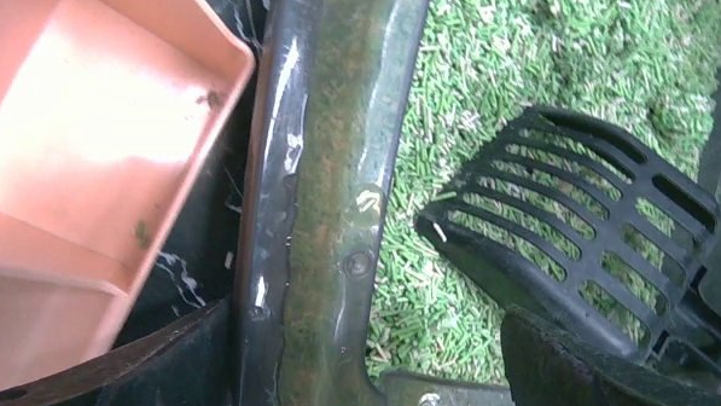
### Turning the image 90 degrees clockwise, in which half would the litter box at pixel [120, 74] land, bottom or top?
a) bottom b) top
b

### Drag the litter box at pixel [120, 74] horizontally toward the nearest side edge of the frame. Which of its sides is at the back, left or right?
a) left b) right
b

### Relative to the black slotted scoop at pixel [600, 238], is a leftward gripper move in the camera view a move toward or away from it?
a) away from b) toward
a

